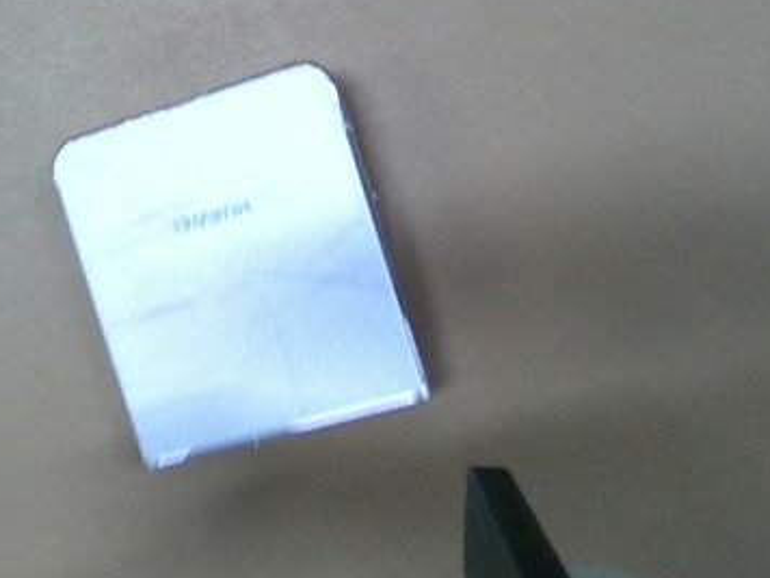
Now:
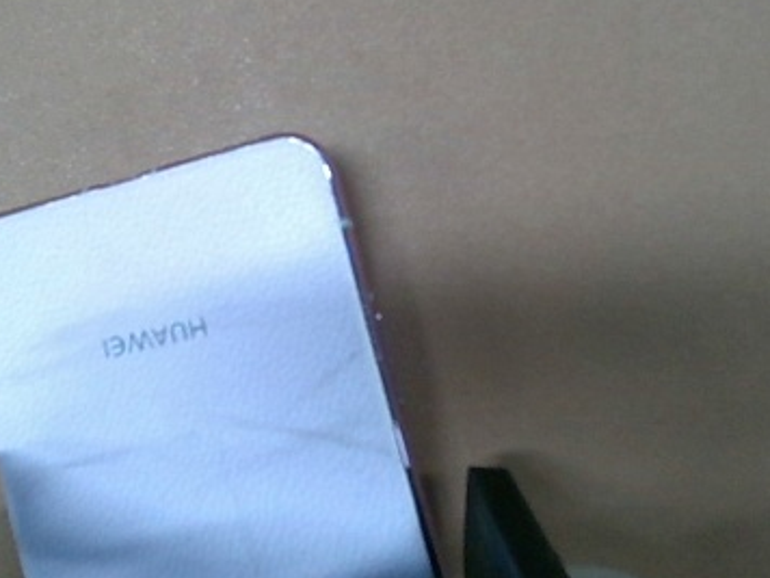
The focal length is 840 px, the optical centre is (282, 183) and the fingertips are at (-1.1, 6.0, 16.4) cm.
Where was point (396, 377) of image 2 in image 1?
[394, 253]
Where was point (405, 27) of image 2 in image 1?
out of view
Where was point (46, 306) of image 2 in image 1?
[133, 197]
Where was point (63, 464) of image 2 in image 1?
[149, 313]
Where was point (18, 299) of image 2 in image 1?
[108, 195]
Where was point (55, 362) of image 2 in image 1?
[138, 239]
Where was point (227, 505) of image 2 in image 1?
[270, 334]
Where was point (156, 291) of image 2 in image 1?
[212, 182]
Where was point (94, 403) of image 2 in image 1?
[169, 267]
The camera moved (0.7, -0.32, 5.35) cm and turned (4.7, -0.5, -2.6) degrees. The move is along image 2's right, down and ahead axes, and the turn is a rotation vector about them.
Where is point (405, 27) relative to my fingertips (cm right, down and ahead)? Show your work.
Same point in image 1: out of view, so can't triangulate
Estimated depth ≈ 16.3 cm
Right of the camera = (x − centre x) × depth ÷ focal length = (405 − 282) × 16.3 ÷ 840 = 2.4 cm
Down from the camera = (y − centre y) × depth ÷ focal length = (27 − 183) × 16.3 ÷ 840 = -3.0 cm
From the fingertips = (right, down, depth) − fingertips = (2.4, -3.0, 16.3) − (-1.1, 6.0, 16.4) = (3.5, -9.0, -0.1) cm
Between the fingers? no
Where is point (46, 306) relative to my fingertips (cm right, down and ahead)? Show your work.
Same point in image 1: (133, 197)
Lens distortion: small
With the camera's turn undone = (133, 197) rotated by (-4.7, 0.5, 2.6) degrees = (138, 259)
Parallax in x = 138 − 46 = 92 px
Pixels from centre = 138 − 282 = -144 px
Depth = (focal length × move right − pixels from centre × move ahead) ÷ parallax = (840 × 0.7 − (-144) × 5.35) ÷ 92 = (588 − (-770.4)) ÷ 92 = 1358.4 ÷ 92 = 14.8 cm
Right of the camera = (x − centre x) × depth ÷ focal length = (46 − 282) × 14.8 ÷ 840 = -4.2 cm
Down from the camera = (y − centre y) × depth ÷ focal length = (306 − 183) × 14.8 ÷ 840 = 2.2 cm
From the fingertips = (right, down, depth) − fingertips = (-4.2, 2.2, 14.8) − (-1.1, 6.0, 16.4) = (-3.1, -3.8, -1.6) cm
Between the fingers? no
